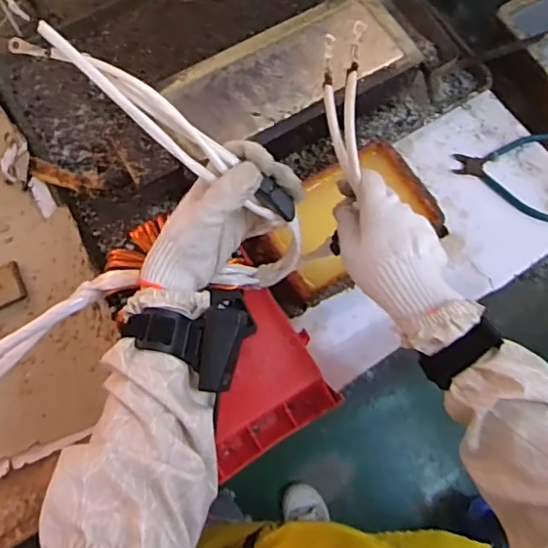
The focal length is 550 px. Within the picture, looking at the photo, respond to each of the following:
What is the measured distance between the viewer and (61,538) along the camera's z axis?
1.228ft

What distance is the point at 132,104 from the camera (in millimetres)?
438

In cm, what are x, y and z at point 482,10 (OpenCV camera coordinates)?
(33.8, -43.0, 88.3)

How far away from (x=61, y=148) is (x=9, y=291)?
0.670 ft

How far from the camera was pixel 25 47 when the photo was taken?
0.43 metres

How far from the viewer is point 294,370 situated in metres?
0.55

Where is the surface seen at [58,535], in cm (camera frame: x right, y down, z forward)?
(-14.5, 17.5, 37.5)

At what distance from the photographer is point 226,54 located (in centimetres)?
69.6

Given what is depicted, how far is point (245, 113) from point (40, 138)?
29.3 centimetres

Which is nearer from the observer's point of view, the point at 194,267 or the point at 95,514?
the point at 95,514

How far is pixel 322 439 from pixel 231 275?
3.437 feet

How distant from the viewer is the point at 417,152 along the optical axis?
0.77 m

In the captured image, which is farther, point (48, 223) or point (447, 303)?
point (48, 223)

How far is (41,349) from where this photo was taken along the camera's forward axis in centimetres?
69.3

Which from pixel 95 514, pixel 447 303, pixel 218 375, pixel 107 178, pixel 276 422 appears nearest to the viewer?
pixel 95 514

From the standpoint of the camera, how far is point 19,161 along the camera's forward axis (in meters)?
0.69

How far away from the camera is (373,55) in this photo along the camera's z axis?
696 mm

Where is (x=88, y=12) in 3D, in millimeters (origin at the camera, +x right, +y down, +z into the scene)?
(-279, -393, 801)

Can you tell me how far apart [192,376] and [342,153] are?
22.9 cm

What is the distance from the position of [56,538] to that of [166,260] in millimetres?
216

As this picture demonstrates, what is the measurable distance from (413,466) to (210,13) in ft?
3.88

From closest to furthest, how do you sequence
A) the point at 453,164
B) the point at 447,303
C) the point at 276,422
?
the point at 447,303 → the point at 276,422 → the point at 453,164

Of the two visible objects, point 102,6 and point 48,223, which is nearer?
point 48,223
